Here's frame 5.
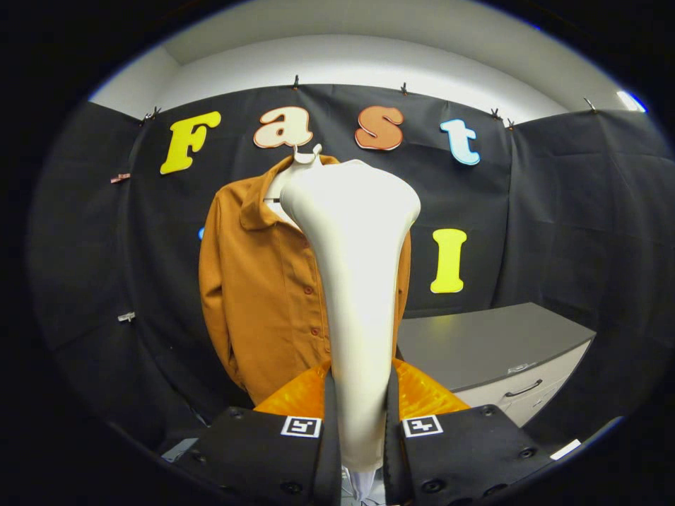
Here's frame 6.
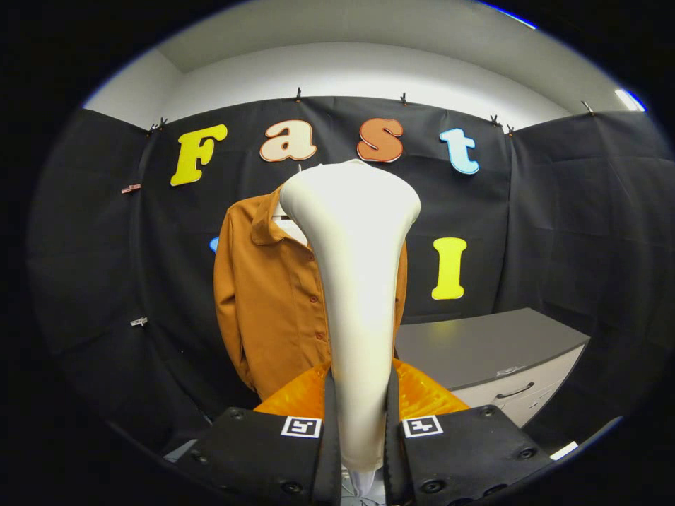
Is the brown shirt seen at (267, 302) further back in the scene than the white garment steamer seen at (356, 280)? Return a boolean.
True
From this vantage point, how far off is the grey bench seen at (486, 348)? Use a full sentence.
The camera's distance to the grey bench seen at (486, 348) comes out to 40.9 centimeters.
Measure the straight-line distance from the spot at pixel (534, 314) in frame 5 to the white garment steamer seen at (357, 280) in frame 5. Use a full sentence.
Measured point to point, the spot at pixel (534, 314) in frame 5 and the white garment steamer seen at (357, 280) in frame 5 are 69.5 centimeters apart.
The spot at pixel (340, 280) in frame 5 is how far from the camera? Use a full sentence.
The spot at pixel (340, 280) in frame 5 is at a depth of 10.6 centimeters.
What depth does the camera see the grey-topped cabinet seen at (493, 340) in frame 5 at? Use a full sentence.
The picture puts the grey-topped cabinet seen at (493, 340) in frame 5 at a depth of 39.3 centimeters.
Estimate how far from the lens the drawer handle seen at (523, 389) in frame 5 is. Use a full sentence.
In camera coordinates, the drawer handle seen at (523, 389) in frame 5 has a depth of 27.7 centimeters.
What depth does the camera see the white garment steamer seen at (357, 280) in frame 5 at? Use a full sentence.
The picture puts the white garment steamer seen at (357, 280) in frame 5 at a depth of 10.4 centimeters.
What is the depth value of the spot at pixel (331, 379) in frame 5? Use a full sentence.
The spot at pixel (331, 379) in frame 5 appears at a camera distance of 10.5 centimeters.
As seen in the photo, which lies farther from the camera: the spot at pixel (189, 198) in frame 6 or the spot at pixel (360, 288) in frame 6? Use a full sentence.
Of the two, the spot at pixel (189, 198) in frame 6 and the spot at pixel (360, 288) in frame 6, the farther is the spot at pixel (189, 198) in frame 6.
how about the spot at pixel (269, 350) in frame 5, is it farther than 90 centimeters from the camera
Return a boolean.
False
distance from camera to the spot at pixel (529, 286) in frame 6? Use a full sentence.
The estimated depth of the spot at pixel (529, 286) in frame 6 from the camera is 83.6 centimeters.
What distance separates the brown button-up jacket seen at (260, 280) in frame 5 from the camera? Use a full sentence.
The camera depth at the brown button-up jacket seen at (260, 280) in frame 5 is 42.3 centimeters.
